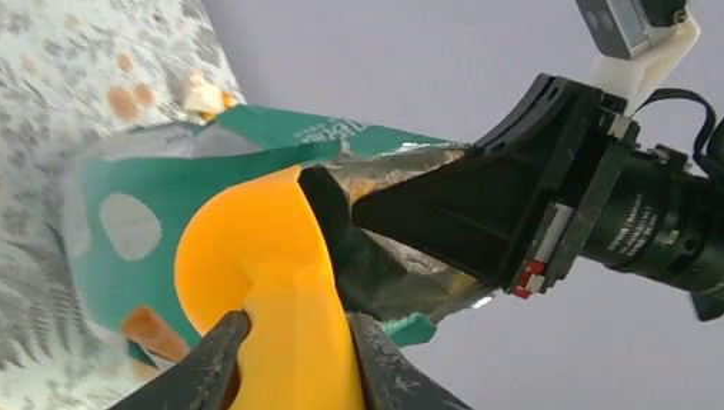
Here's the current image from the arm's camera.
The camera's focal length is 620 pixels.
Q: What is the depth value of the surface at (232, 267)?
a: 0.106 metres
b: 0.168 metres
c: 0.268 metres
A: b
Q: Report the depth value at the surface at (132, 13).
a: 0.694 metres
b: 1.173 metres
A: a
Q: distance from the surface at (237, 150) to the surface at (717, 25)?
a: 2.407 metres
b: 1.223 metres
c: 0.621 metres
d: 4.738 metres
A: c
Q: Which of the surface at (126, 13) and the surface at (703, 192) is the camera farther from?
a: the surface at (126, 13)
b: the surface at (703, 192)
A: a
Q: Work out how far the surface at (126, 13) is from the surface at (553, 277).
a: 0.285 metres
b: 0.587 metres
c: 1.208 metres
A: b
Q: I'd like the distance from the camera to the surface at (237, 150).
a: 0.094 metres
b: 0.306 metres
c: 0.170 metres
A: b
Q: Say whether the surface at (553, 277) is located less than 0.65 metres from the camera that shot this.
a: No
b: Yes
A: b
